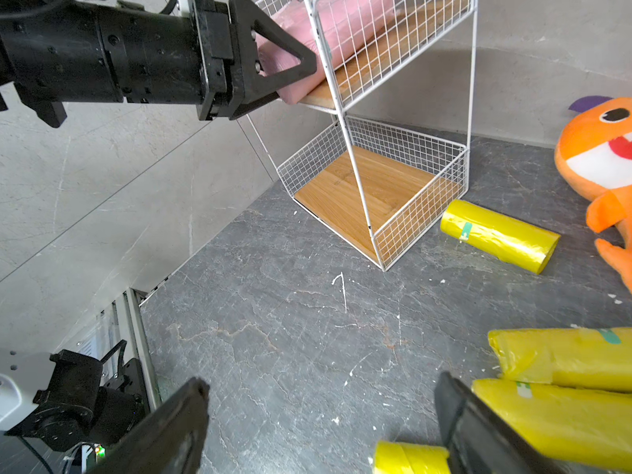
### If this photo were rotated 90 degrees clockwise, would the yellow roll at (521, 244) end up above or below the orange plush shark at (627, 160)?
Above

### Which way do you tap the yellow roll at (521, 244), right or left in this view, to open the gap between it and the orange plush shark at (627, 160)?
Left

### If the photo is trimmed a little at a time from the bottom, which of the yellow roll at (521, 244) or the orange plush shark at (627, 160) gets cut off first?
The yellow roll

